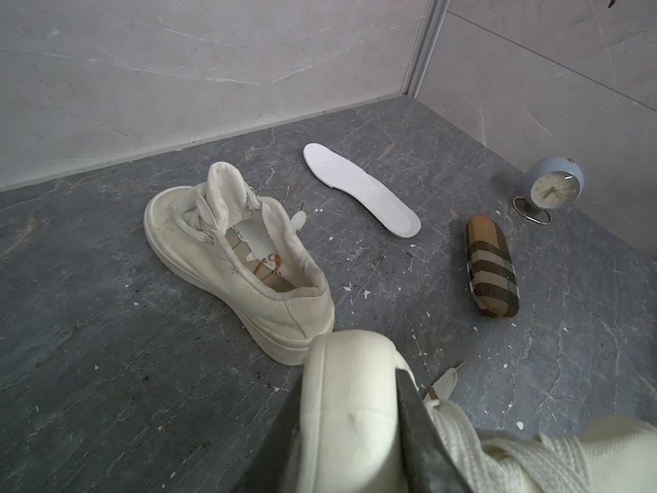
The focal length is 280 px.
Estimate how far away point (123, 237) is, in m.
0.321
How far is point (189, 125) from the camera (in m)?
0.456
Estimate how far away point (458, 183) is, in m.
0.537
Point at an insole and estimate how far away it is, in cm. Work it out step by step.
Location: (339, 173)
Endpoints: (304, 147), (418, 230)
Apparent size = sqrt((418 - 304)^2 + (230 - 147)^2) = 141 px
Real size ≈ 23.2 cm
Depth = focal length * real size / apparent size = 280 * 23.2 / 141 = 46.1 cm
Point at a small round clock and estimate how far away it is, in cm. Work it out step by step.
Location: (552, 182)
Endpoints: (530, 169), (564, 207)
Apparent size = sqrt((564 - 530)^2 + (207 - 169)^2) = 51 px
Real size ≈ 8.8 cm
Depth = focal length * real size / apparent size = 280 * 8.8 / 51 = 48.3 cm
